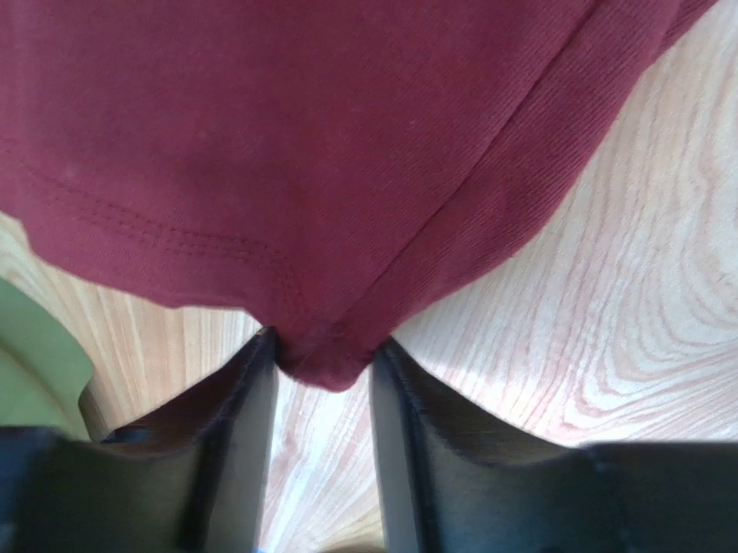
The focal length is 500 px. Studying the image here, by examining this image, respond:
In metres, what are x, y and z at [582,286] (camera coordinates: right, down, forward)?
(0.049, 0.002, 0.120)

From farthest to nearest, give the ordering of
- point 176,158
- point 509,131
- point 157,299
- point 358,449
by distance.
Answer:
point 358,449, point 157,299, point 176,158, point 509,131

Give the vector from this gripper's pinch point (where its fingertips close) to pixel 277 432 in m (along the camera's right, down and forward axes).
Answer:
(-0.026, 0.046, 0.061)

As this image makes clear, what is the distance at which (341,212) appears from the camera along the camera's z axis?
0.396 feet

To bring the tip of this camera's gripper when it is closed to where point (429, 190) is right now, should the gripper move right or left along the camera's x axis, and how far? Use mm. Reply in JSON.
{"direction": "right", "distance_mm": 26}

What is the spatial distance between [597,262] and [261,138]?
0.264 feet

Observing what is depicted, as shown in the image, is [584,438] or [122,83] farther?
[584,438]

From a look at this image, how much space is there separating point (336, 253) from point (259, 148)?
1.26 inches

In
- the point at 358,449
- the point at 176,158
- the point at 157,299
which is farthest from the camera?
the point at 358,449

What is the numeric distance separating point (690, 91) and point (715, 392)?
0.080m

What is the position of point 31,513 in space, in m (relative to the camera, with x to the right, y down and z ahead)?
(-0.022, 0.016, 0.031)

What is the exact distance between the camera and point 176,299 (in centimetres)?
14.3

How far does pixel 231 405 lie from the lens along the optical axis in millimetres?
87

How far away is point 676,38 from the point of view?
81 mm

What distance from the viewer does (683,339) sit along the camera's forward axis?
0.123 m

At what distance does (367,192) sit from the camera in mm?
115

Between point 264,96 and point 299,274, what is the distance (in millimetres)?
47

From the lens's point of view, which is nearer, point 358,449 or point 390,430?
point 390,430

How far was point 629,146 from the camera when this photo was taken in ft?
0.317

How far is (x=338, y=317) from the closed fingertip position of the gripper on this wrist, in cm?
1.7

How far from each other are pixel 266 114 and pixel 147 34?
0.029 metres

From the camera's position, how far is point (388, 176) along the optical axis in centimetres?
11.1

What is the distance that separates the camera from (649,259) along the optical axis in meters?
0.111

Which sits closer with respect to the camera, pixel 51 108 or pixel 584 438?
pixel 51 108

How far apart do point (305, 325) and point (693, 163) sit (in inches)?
3.71

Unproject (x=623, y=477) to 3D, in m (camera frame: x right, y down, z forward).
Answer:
(0.016, 0.013, 0.033)

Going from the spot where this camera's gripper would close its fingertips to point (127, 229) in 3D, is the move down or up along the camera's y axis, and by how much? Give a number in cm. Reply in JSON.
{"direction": "up", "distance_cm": 3.3}
